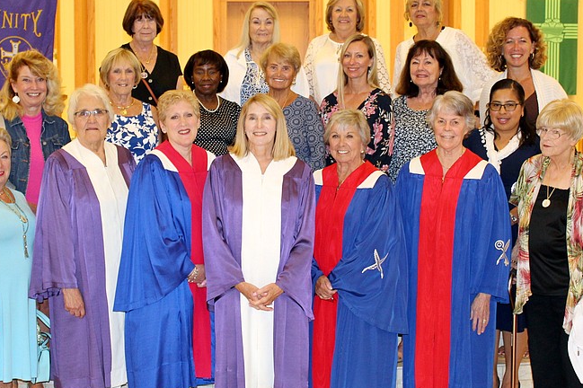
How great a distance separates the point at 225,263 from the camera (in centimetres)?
348

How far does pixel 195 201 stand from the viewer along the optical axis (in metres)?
3.63

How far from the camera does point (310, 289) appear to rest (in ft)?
11.6

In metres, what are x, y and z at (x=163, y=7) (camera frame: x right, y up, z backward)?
(-1.75, 2.56, -10.91)

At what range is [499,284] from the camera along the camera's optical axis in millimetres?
3621

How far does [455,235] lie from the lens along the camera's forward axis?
3693 millimetres

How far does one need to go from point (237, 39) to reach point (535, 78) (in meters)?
7.22

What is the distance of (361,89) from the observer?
168 inches

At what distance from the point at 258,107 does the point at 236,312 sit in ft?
2.99

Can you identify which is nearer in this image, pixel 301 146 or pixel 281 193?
pixel 281 193

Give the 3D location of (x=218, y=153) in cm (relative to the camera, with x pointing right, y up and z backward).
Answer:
(-40, 22, -433)

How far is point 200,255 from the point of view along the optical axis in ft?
12.0

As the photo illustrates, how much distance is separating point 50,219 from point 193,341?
850mm

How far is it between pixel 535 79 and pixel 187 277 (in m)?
2.38

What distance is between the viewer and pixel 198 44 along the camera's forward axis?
36.7 ft

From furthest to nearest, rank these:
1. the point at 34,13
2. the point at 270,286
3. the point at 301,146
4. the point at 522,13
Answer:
1. the point at 522,13
2. the point at 34,13
3. the point at 301,146
4. the point at 270,286

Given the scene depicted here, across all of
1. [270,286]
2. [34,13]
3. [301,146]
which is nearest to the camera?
[270,286]

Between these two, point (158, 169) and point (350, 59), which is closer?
point (158, 169)

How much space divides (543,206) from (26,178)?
2.49 m

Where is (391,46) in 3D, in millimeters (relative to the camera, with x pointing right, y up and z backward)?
(1372, 2033, -10965)

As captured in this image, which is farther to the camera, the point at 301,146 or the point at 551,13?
the point at 551,13

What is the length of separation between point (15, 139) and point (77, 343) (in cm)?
109

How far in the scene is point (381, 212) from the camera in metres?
3.60
